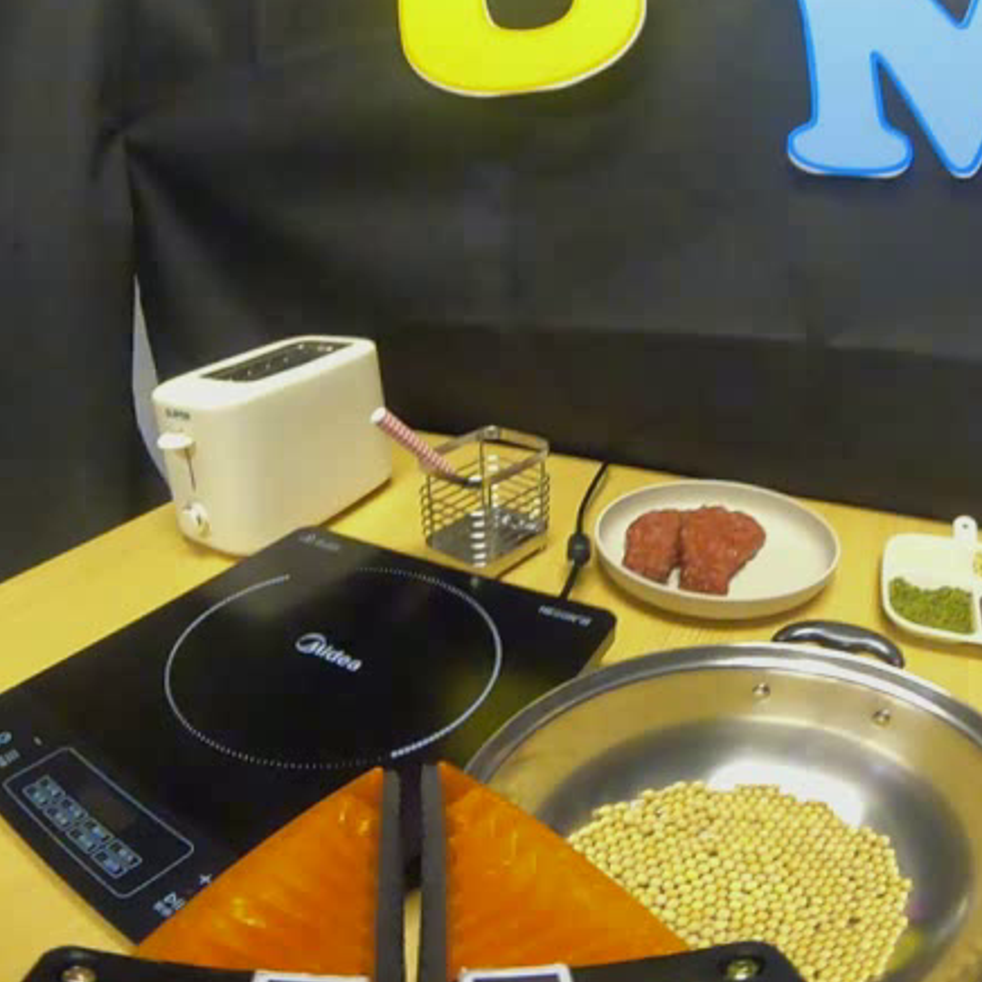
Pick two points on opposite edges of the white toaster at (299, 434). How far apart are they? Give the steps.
True size ~ 21.2 cm
Edge pixels: (167, 479), (378, 408)
Size in the image = sqrt((378 - 167)**2 + (479 - 408)**2) = 223 px
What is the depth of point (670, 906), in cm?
25.6
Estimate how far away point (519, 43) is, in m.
0.621
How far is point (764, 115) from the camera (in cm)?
52.3
